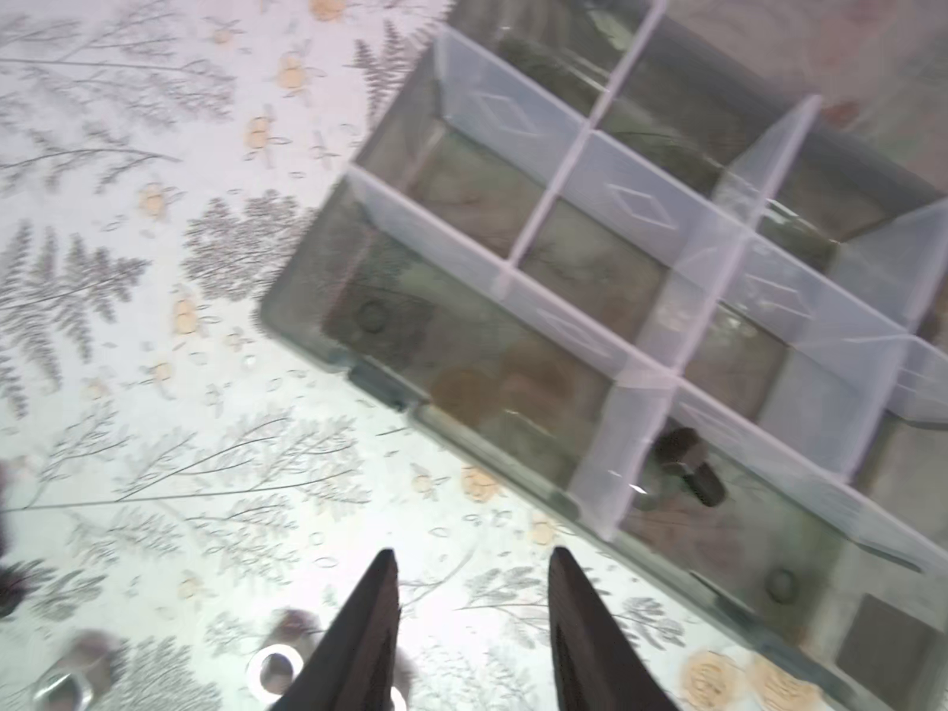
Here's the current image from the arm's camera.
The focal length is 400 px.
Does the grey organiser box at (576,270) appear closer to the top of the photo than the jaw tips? yes
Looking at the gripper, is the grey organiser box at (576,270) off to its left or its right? right
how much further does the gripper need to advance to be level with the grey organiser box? 14.5cm
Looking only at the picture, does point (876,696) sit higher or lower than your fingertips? lower
